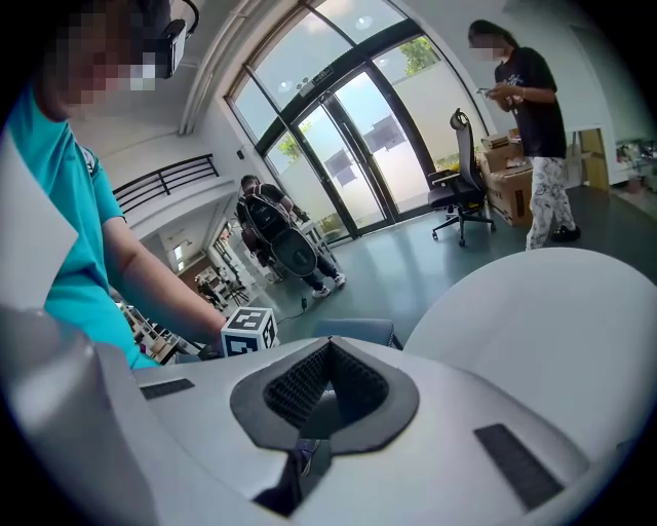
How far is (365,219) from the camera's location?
278.2cm

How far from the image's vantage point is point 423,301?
3.443 ft

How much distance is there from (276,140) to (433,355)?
370.3 centimetres

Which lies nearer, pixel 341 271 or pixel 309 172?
pixel 341 271

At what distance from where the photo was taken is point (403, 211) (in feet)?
7.847

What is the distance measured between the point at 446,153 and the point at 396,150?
71.3 cm

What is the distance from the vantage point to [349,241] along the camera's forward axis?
3.131m

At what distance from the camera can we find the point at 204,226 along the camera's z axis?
4.458 metres

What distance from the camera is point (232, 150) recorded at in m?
2.688

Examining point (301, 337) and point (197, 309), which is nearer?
point (197, 309)

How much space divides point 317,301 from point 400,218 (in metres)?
1.930

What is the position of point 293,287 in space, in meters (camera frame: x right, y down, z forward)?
(-0.696, 0.457, 2.842)

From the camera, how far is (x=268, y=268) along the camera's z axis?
11.466 ft

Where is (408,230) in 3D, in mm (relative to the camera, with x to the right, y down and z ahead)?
(1144, -473, 2114)

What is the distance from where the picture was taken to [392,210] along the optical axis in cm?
245.1

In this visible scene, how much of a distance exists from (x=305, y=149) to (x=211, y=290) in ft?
20.744

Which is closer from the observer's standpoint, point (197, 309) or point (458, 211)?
point (197, 309)
